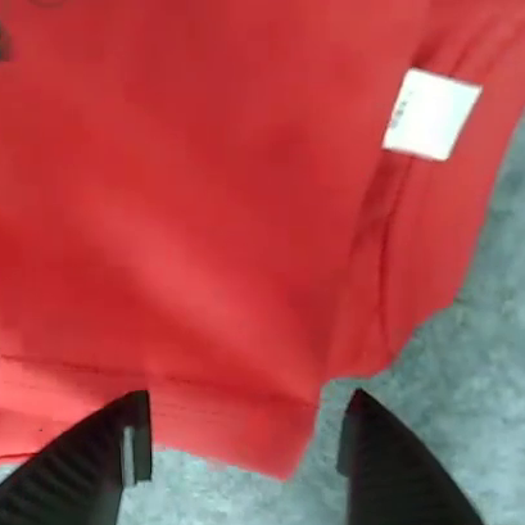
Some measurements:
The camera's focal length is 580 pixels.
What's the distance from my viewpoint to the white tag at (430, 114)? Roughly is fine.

12 centimetres.

